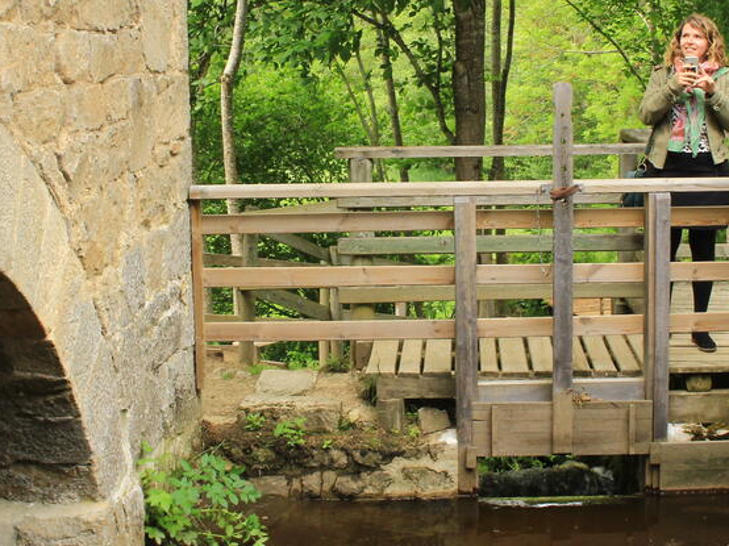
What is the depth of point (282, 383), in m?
6.133
